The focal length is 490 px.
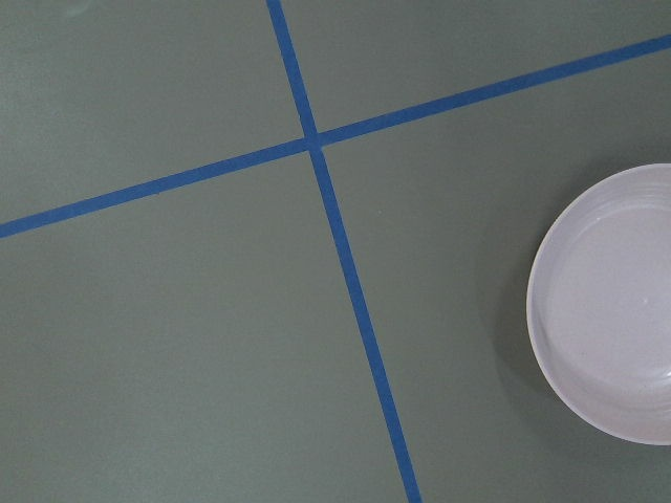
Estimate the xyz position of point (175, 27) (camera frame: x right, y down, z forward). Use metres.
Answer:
(-0.118, -0.167, 0.359)

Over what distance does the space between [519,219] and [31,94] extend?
1.232 feet

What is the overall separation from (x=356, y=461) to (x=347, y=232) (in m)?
0.17

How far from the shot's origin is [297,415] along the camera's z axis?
37.0 centimetres

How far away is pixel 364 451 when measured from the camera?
1.217 ft

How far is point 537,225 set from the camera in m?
0.36

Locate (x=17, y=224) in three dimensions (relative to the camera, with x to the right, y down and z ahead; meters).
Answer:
(-0.238, -0.022, 0.363)

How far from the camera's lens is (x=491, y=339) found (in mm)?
368

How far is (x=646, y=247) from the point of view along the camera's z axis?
359 mm

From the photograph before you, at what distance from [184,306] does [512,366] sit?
25.2cm

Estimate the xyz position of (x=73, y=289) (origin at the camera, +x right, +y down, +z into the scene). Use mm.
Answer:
(-197, 27, 366)

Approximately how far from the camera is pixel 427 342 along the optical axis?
368mm

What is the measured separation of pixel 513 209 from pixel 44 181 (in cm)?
35.1

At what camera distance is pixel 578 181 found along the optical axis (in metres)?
0.36

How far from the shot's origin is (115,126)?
0.36 m

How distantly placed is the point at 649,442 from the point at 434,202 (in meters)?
0.23

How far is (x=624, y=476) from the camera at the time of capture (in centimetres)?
37.2

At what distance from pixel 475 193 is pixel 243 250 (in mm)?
179
